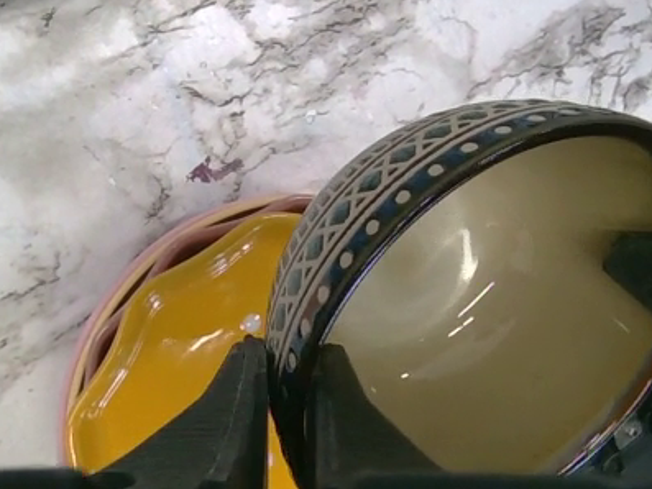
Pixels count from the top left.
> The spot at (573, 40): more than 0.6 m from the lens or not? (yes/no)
no
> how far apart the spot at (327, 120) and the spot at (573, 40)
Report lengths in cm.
17.7 cm
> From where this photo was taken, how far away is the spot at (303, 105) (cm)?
31.2 cm
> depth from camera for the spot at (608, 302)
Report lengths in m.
0.179 m
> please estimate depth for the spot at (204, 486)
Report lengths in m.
0.067 m
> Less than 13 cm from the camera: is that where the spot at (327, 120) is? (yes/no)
no
